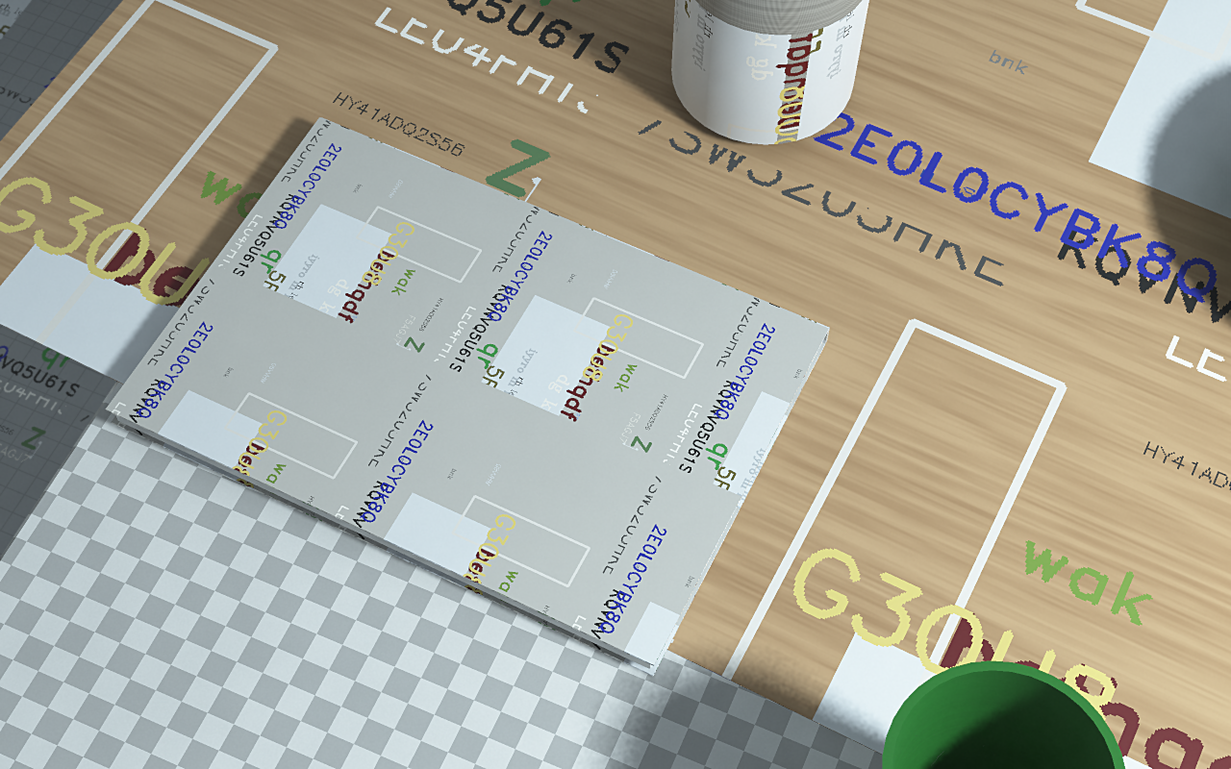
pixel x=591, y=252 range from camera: 70.7 cm
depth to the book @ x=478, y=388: 67.6 cm
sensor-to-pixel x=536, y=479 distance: 65.8 cm
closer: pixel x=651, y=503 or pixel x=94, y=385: Pixel x=651, y=503
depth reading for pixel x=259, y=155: 74.1 cm
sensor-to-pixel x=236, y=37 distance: 77.2 cm
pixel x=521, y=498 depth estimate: 65.4 cm
